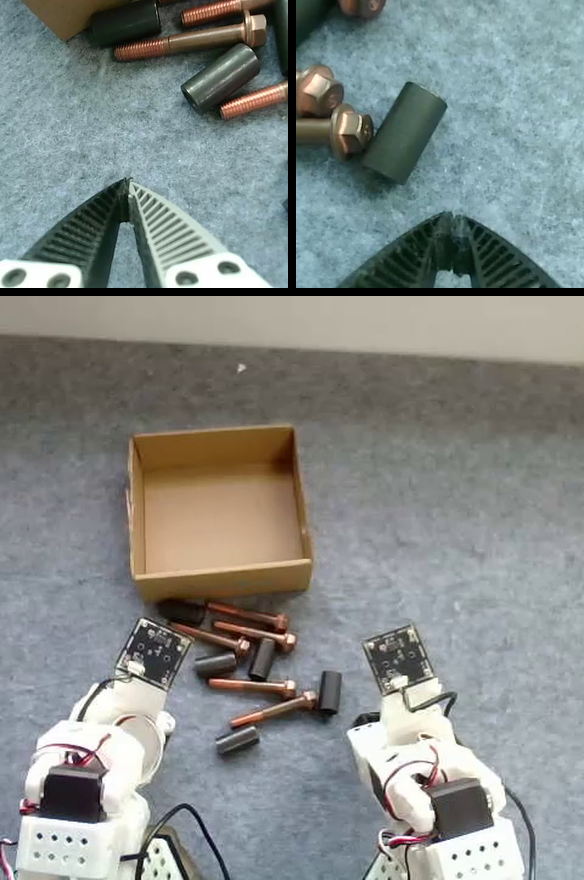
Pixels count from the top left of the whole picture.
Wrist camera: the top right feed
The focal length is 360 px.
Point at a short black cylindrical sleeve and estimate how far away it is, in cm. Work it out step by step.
Pixel: (403, 134)
Opposite edges: (381, 174), (428, 91)
Span in pixels = sqrt((428 - 381)^2 + (174 - 91)^2) = 95 px
Real span ≈ 3.3 cm
Distance from the camera = focal length * real span / span in pixels = 360 * 3.3 / 95 = 12.5 cm
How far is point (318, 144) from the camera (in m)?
0.131
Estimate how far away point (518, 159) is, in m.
0.139
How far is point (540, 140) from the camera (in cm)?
14.0
